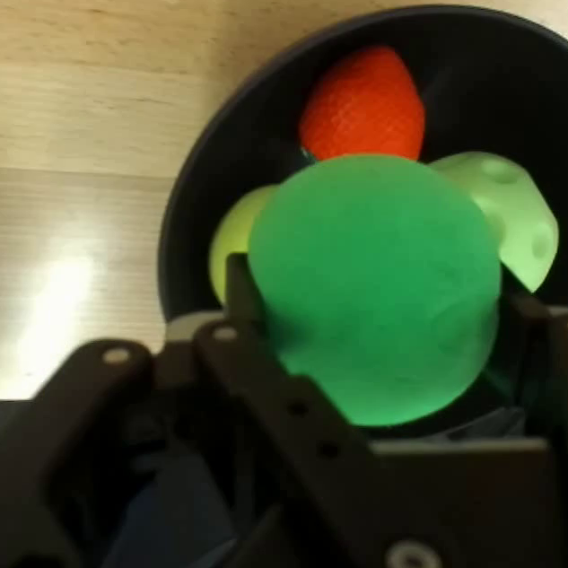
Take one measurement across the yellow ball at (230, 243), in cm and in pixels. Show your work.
Physical size ~ 3.9 cm
Opposite edges: (212, 284), (255, 189)
Size in the image = sqrt((255 - 212)**2 + (284 - 189)**2) = 104 px
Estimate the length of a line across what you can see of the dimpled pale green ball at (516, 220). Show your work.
Physical size ~ 5.2 cm
Opposite edges: (467, 153), (550, 266)
Size in the image = sqrt((550 - 467)**2 + (266 - 153)**2) = 140 px
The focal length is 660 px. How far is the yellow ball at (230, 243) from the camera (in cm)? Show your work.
Distance = focal length * physical size / size in the image = 660 * 3.9 / 104 = 24.8 cm
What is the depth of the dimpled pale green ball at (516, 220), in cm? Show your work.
Distance = focal length * physical size / size in the image = 660 * 5.2 / 140 = 24.5 cm
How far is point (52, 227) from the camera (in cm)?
28.1
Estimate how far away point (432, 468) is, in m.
0.09
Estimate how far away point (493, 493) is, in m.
0.09
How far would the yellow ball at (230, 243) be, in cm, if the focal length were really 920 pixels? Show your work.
Distance = focal length * physical size / size in the image = 920 * 3.9 / 104 = 34.5 cm
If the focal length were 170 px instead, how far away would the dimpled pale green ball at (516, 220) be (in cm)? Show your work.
Distance = focal length * physical size / size in the image = 170 * 5.2 / 140 = 6.3 cm
